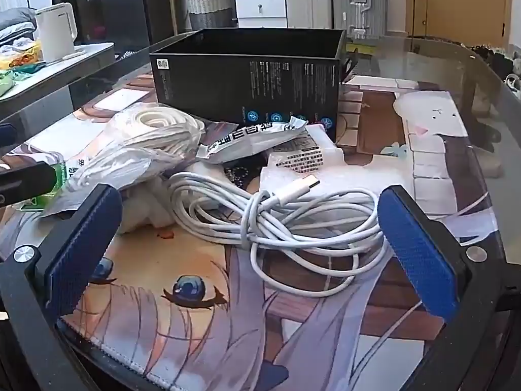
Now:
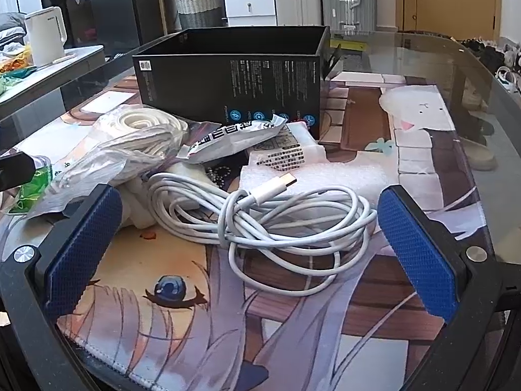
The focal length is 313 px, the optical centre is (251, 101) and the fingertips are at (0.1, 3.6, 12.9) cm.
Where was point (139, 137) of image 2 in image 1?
[159, 136]
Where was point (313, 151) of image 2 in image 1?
[332, 154]
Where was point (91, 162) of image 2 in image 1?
[112, 160]
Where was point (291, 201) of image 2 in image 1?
[313, 202]
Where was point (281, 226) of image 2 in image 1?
[302, 227]
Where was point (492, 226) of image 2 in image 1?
[502, 231]
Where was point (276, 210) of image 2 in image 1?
[298, 212]
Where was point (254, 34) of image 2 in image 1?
[271, 36]
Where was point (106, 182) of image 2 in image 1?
[127, 182]
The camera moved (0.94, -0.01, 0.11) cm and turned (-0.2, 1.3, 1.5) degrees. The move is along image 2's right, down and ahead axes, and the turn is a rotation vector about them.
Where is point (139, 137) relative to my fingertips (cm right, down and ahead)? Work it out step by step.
In image 1: (159, 136)
Lens distortion: too large to triangulate
Estimated depth ~ 18.9 cm
Right of the camera ~ -7.1 cm
Down from the camera ~ 2.3 cm
From the fingertips = (right, down, depth) - fingertips = (-7.1, 2.3, 18.9) - (0.1, 3.6, 12.9) = (-7.2, -1.3, 6.0) cm
Would closing now pinch that exact spot? no
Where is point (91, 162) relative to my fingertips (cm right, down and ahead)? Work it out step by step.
In image 1: (112, 160)
Lens distortion: too large to triangulate
Estimated depth ~ 14.5 cm
Right of the camera ~ -8.3 cm
Down from the camera ~ 3.1 cm
From the fingertips = (right, down, depth) - fingertips = (-8.3, 3.1, 14.5) - (0.1, 3.6, 12.9) = (-8.4, -0.5, 1.6) cm
Would closing now pinch that exact spot? no
